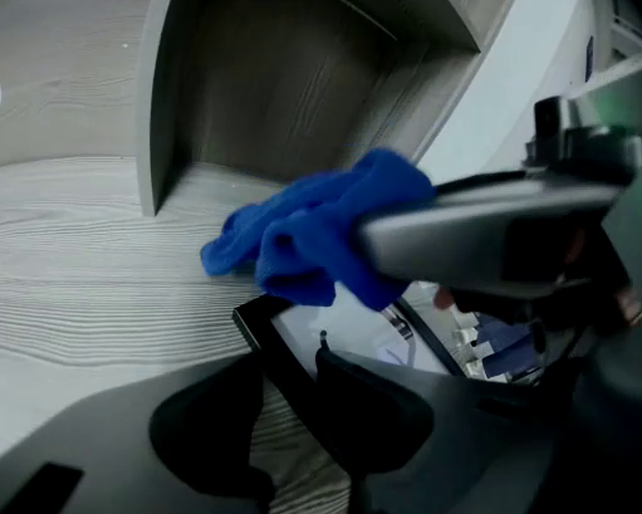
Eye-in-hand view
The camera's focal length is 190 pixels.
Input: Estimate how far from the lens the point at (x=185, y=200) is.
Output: Somewhere near 15.8 centimetres.
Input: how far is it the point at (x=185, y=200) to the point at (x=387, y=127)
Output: It comes to 26.5 centimetres.
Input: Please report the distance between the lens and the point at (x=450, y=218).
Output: 4.8 centimetres from the camera.
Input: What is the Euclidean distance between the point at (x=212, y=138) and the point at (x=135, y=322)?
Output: Somewhere around 24.3 centimetres.
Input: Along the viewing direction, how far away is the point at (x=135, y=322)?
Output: The depth is 7.5 centimetres.
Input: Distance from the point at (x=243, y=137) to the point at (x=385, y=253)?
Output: It's about 26.2 centimetres.
